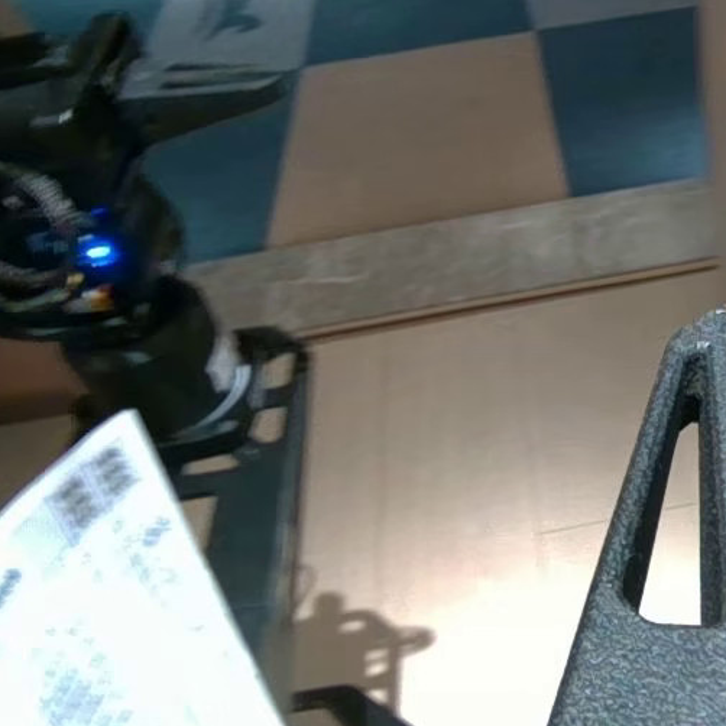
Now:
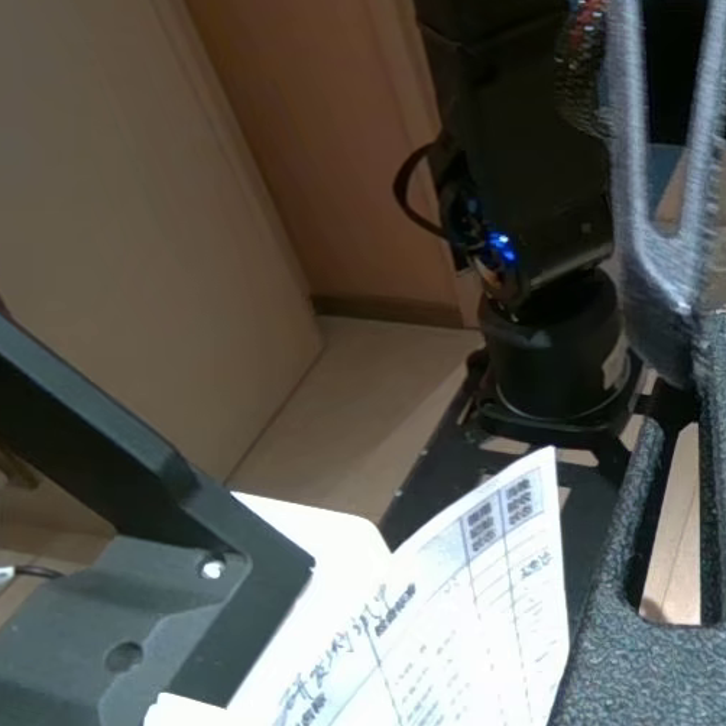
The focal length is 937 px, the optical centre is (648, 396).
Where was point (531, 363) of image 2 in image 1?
[140, 382]
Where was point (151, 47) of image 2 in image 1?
out of view
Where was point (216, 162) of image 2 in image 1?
out of view
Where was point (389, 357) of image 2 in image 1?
[7, 463]
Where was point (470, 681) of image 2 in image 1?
[120, 659]
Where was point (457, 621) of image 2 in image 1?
[82, 600]
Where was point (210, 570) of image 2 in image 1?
out of view
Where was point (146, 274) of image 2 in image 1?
out of view
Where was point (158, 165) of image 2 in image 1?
out of view
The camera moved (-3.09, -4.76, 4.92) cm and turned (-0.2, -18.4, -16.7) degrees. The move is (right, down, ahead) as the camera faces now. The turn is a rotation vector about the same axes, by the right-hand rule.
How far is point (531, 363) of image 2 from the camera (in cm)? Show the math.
In image 1: (140, 382)
Lens distortion: small
Corrected for the turn = (140, 382) rotated by (0.2, 18.4, 16.7) degrees = (500, 291)
Shift in y = 291 − 363 = -72 px
Pixels from centre = 291 − 396 = -105 px
Depth = (focal length × move down − pixels from centre × move ahead) ÷ shift = (937 × (-4.76) − (-105) × 4.92) ÷ (-72) = (-4460.12 − (-516.6)) ÷ (-72) = -3943.52 ÷ (-72) = 54.8 cm
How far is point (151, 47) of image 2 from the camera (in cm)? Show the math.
In image 1: out of view, so can't triangulate
Estimated depth ≈ 116.3 cm
